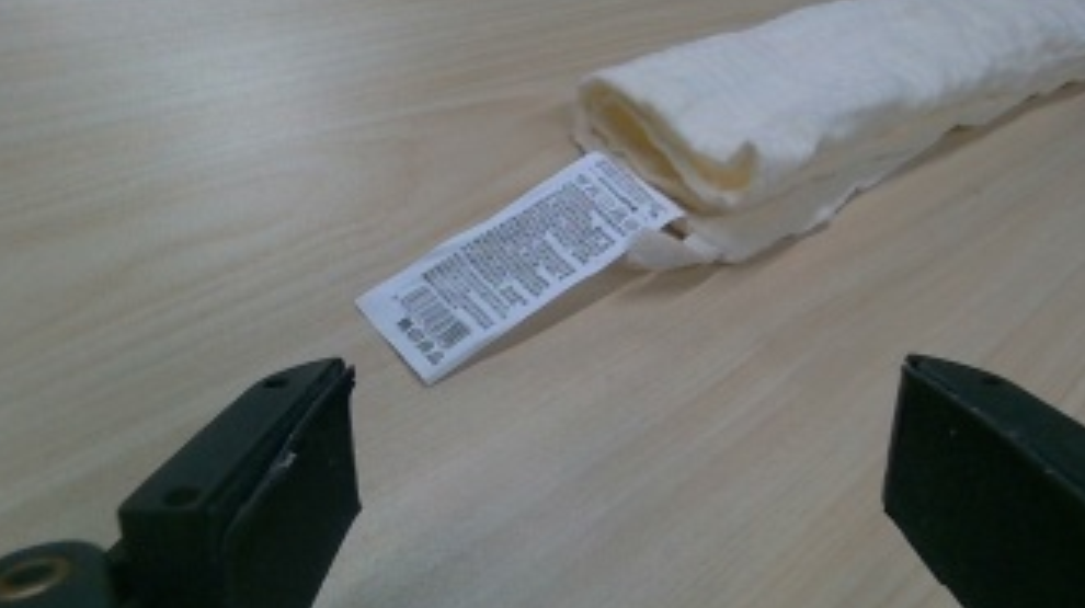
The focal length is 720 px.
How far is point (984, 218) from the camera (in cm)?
24.5
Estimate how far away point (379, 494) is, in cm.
14.2
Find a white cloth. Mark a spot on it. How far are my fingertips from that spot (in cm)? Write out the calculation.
Where the fingertips would meet: pixel (613, 399), depth: about 11.4 cm
White cloth: pixel (777, 113), depth: about 20.6 cm
Ahead = object depth - fingertip depth = 20.6 - 11.4 = 9.2 cm
Right of the fingertips: about 5.5 cm
Down from the fingertips: about -7.7 cm
Total distance = sqrt(ahead^2 + right^2 + down^2) = sqrt(9.2^2 + 5.5^2 + (-7.7)^2) = 13.2 cm
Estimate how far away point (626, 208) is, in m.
0.204
